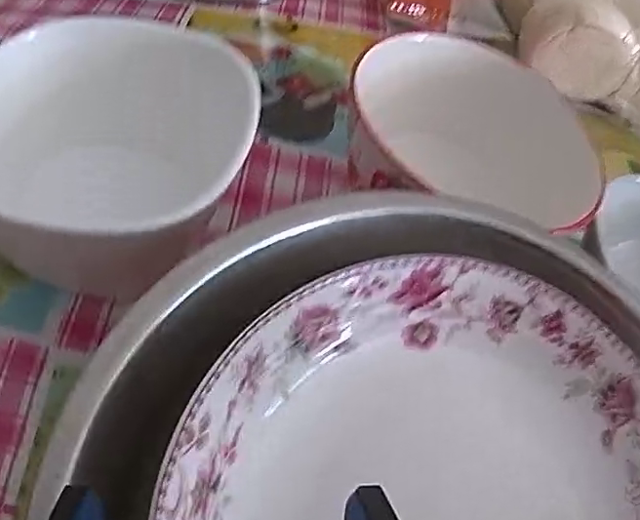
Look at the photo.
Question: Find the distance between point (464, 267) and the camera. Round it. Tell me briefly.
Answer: In this image, the depth of point (464, 267) is roughly 19 cm.

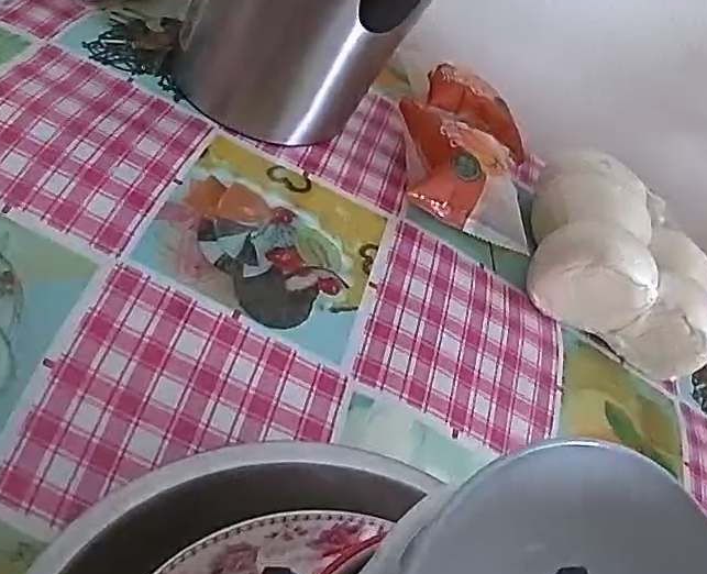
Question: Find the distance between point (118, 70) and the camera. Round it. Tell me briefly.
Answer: In this image, the depth of point (118, 70) is roughly 38 cm.

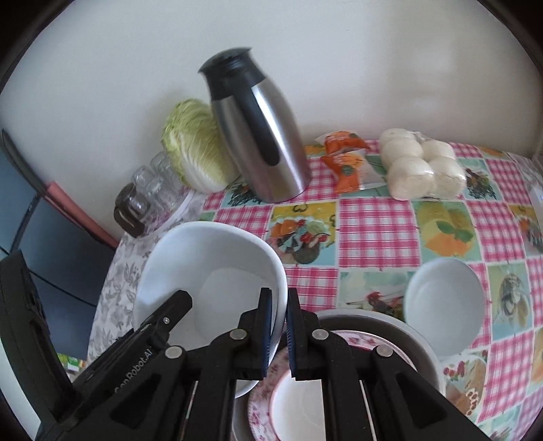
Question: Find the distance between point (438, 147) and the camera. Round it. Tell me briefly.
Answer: In this image, the depth of point (438, 147) is roughly 25 cm.

